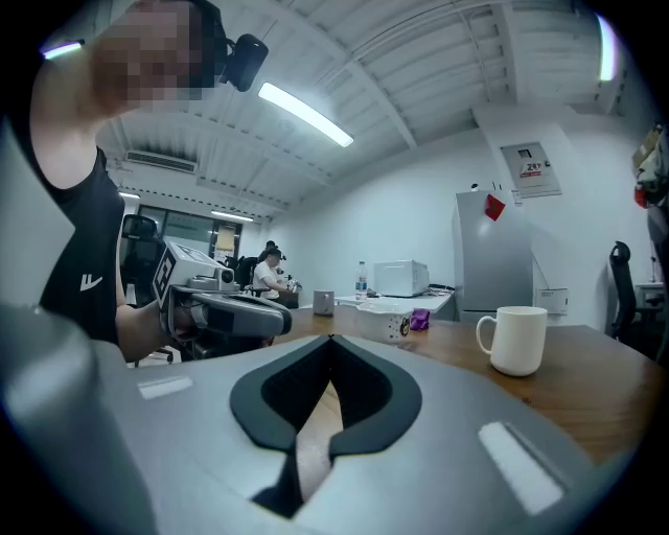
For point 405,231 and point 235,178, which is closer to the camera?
point 405,231

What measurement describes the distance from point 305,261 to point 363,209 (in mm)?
1483

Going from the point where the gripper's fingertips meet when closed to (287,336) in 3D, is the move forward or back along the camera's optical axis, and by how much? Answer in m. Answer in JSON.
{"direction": "forward", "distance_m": 0.238}

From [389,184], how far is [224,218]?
4325 millimetres

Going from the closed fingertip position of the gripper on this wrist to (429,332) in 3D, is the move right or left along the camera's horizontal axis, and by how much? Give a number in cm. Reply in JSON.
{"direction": "right", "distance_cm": 26.0}

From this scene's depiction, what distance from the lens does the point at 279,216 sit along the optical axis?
13.293 feet

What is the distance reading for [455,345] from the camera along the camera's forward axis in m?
0.27

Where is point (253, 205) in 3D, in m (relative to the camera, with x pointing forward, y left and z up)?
(3.836, 2.161, 1.559)

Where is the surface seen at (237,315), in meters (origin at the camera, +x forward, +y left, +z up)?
(0.125, 0.086, -0.046)

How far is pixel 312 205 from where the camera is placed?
10.319 feet

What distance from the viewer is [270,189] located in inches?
128.07

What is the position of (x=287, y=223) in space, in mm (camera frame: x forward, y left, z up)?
(3711, 1125, 985)

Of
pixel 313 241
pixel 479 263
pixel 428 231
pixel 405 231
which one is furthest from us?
pixel 313 241

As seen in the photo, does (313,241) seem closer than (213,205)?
Yes

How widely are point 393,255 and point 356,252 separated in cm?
55.5

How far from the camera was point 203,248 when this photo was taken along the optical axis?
3.64m

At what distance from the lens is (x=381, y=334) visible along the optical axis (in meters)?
0.24

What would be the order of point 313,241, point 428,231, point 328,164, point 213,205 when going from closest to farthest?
point 428,231 < point 328,164 < point 313,241 < point 213,205

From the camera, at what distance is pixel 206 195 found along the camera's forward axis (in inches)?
125.61

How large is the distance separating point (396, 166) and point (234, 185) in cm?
329.7

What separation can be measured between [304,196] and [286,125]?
5.853 feet

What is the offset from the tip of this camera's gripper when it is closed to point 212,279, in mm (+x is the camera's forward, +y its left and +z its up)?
(57, 140, 33)

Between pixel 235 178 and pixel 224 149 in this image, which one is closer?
pixel 224 149

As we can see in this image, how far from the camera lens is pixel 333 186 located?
108.60 inches

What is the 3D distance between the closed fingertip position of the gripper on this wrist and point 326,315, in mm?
506

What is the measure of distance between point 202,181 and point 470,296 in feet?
15.08

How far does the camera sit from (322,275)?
268.0 cm
